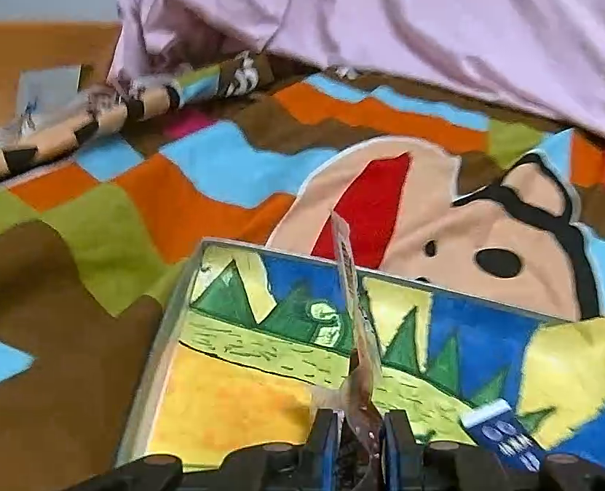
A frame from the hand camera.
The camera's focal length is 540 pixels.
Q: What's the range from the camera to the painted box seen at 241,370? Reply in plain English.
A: The camera is 32 centimeters from the painted box seen at 241,370.
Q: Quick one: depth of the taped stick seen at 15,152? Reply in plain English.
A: Estimated at 36 centimeters.
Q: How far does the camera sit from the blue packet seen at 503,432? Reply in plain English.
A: Looks like 32 centimeters.
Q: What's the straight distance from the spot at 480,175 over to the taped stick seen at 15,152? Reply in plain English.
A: Estimated: 40 centimeters.
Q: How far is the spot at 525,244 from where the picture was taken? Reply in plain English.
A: About 45 centimeters from the camera.
